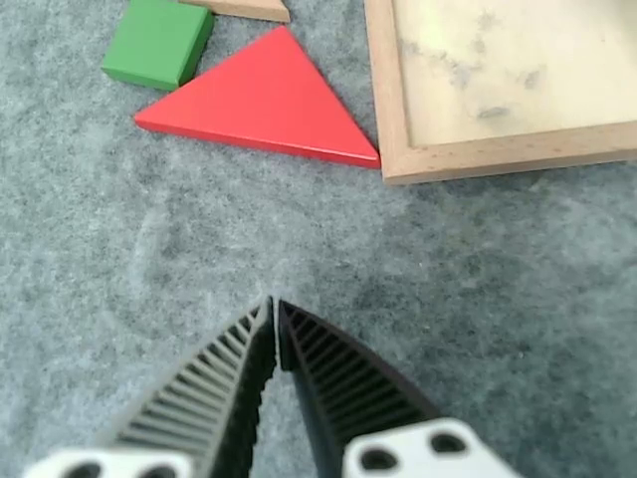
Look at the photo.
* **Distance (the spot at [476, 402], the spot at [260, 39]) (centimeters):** 15
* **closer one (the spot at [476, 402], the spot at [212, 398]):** spot at [212, 398]
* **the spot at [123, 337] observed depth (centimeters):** 15
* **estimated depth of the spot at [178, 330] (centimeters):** 15
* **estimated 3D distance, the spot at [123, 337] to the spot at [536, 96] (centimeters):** 16
